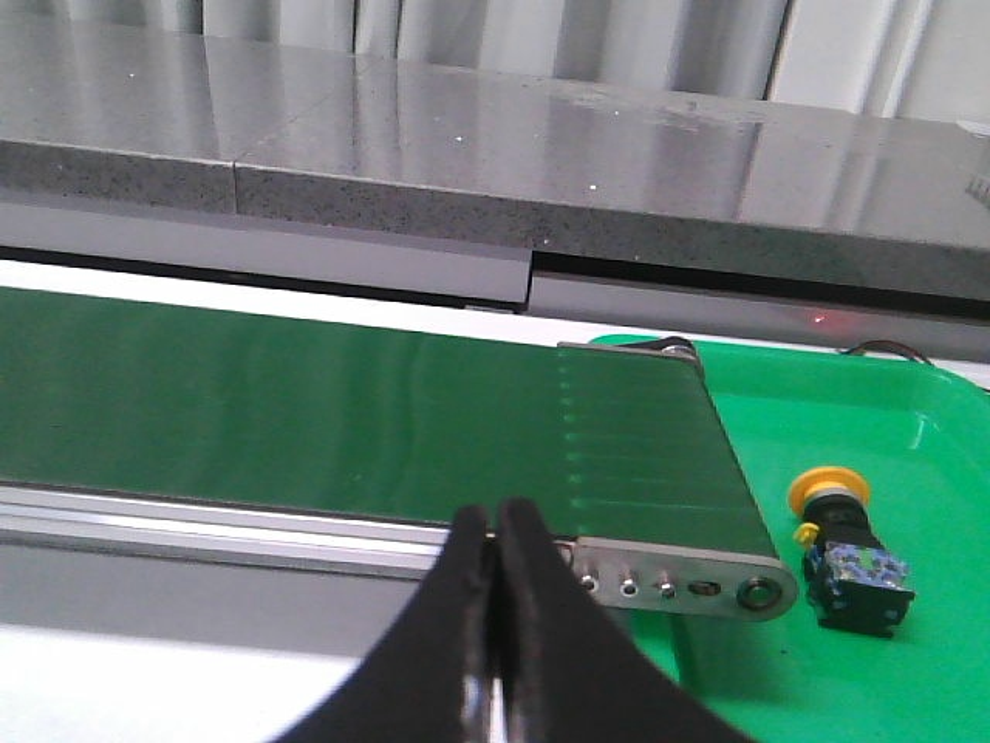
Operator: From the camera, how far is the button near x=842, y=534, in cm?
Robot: 35 cm
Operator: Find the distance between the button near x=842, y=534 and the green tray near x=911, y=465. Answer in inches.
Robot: 6 in
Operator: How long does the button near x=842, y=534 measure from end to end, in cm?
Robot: 8 cm
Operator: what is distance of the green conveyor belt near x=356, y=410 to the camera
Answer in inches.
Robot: 13 in
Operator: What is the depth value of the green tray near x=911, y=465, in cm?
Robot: 46 cm
